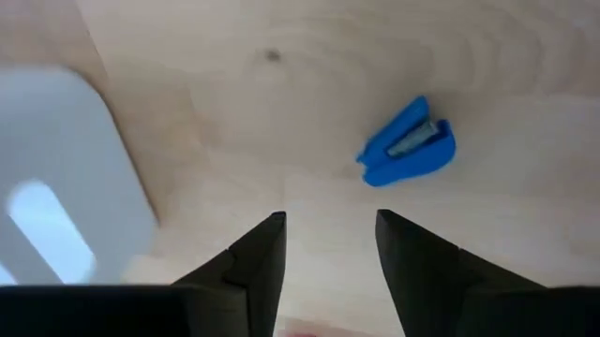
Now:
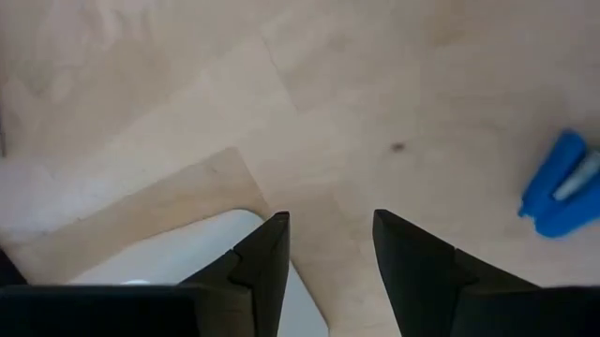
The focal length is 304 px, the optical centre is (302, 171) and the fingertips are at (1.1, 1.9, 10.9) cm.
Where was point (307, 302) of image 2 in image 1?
[137, 194]
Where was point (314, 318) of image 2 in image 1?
[141, 211]
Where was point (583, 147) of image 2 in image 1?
[426, 115]
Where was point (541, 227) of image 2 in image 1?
[368, 175]
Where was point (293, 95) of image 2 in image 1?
out of view
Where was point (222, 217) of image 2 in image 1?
[53, 75]
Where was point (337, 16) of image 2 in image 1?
out of view
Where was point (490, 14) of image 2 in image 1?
out of view
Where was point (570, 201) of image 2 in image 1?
[397, 159]
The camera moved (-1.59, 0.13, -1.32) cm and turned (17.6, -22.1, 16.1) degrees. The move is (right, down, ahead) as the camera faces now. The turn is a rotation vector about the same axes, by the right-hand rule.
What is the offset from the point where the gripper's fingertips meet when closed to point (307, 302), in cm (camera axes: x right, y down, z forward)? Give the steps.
Match in image 1: (137, 194)
Lens distortion: small, but there's too little parallax to triangulate reliably
Depth by eye ≈ 21.1 cm
Right of the camera = (x − centre x) × depth ÷ focal length = (307 − 302) × 21.1 ÷ 304 = 0.3 cm
Down from the camera = (y − centre y) × depth ÷ focal length = (302 − 171) × 21.1 ÷ 304 = 9.1 cm
Offset = (right, down, depth) − fingertips = (0.3, 9.1, 21.1) − (1.1, 1.9, 10.9) = (-0.8, 7.2, 10.2) cm
Between the fingers? no
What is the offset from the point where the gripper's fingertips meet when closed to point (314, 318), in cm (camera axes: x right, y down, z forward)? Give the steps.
Match in image 1: (141, 211)
Lens distortion: small
With the camera's turn undone = (141, 211) rotated by (-17.6, 22.1, -16.1) degrees = (291, 331)
Shift in x = 291 − 314 = -23 px
Pixels from centre = 291 − 302 = -11 px
Depth = (focal length × move right − pixels from centre × move ahead) ÷ shift = (304 × (-1.59) − (-11) × (-1.32)) ÷ (-23) = (-483.36 − 14.52) ÷ (-23) = -497.88 ÷ (-23) = 21.6 cm
Right of the camera = (x − centre x) × depth ÷ focal length = (314 − 302) × 21.6 ÷ 304 = 0.9 cm
Down from the camera = (y − centre y) × depth ÷ focal length = (318 − 171) × 21.6 ÷ 304 = 10.4 cm
Offset = (right, down, depth) − fingertips = (0.9, 10.4, 21.6) − (1.1, 1.9, 10.9) = (-0.2, 8.5, 10.7) cm
Between the fingers? no
